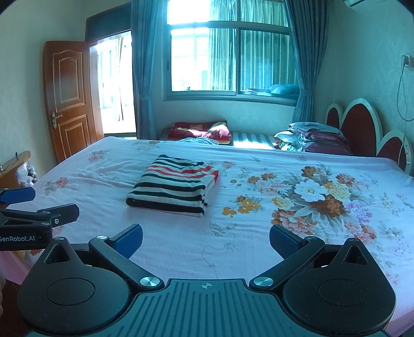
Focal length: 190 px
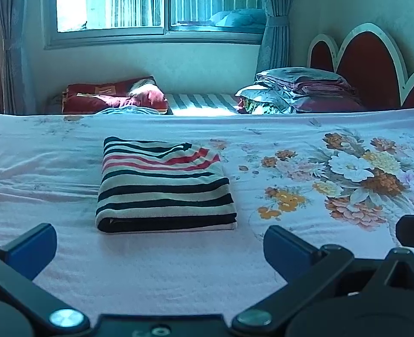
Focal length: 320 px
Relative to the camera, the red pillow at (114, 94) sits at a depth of 1914 mm.
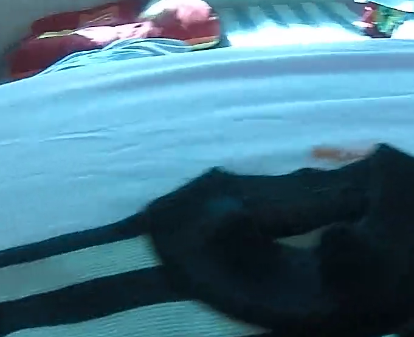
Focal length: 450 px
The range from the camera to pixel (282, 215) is 207 mm.
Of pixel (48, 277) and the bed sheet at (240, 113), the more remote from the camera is the bed sheet at (240, 113).
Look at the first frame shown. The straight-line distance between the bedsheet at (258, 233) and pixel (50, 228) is 411 mm.
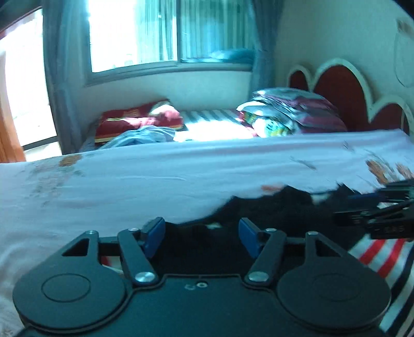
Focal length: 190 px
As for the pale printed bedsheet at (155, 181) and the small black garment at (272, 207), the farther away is the pale printed bedsheet.
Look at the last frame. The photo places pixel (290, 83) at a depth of 1701 mm.
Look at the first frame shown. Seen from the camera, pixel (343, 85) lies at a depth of 1568 mm.
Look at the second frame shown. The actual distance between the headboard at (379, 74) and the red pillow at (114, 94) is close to 1644 mm.
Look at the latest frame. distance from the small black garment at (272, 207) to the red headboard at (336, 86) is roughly 1505 mm
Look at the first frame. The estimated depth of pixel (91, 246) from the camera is 74 mm.
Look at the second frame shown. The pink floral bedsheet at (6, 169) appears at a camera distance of 573 mm.
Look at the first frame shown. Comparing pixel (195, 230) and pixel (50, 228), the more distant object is pixel (195, 230).
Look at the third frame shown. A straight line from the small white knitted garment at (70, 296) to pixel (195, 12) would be 1194 mm long.
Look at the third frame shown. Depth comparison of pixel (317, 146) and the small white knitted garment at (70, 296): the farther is pixel (317, 146).
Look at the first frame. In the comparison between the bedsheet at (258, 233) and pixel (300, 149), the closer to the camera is the bedsheet at (258, 233).
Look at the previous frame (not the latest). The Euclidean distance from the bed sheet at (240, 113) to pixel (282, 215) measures 114 mm.
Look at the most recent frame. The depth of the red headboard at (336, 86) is 1134 mm.
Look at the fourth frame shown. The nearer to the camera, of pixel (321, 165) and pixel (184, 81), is pixel (321, 165).
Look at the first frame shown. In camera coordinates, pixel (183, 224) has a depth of 465 mm.
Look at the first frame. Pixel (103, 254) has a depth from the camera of 69 mm.
